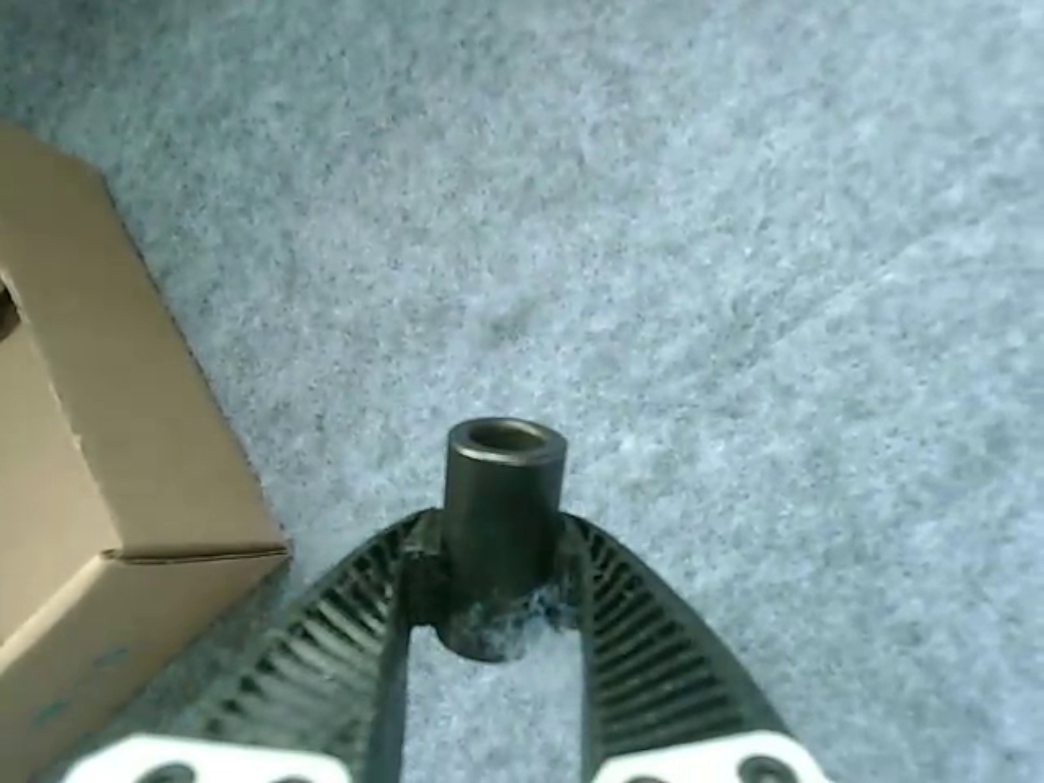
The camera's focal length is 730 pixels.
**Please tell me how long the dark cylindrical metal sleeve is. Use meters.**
0.037

